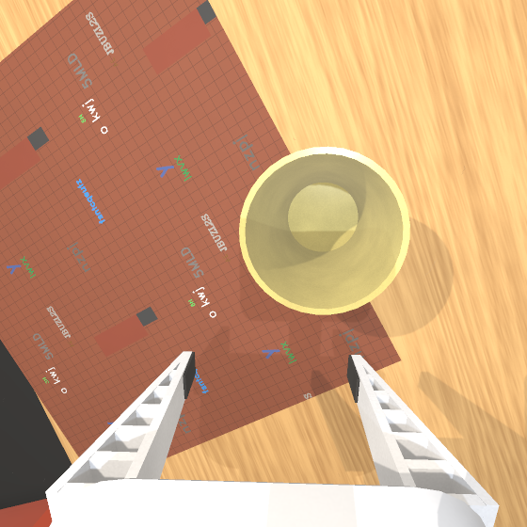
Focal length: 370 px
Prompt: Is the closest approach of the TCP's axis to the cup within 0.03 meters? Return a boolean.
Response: False

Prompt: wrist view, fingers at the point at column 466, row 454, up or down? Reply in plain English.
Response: As shown by the wrist cam, the gripper reaches the point at column 466, row 454 in aim by moving down.

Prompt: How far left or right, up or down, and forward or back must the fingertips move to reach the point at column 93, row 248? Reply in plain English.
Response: The gripper-frame move from the fingertips to the point at column 93, row 248 is 0.147 meters left, 0.009 meters up and 0.148 meters forward.

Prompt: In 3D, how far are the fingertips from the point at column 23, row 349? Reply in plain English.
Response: The separation between the fingertips and the point at column 23, row 349 measures 0.282 meters.

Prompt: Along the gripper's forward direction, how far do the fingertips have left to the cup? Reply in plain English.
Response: Counting only the direction the gripper points, the cup is ahead of the jaw tips by 0.122 meters.

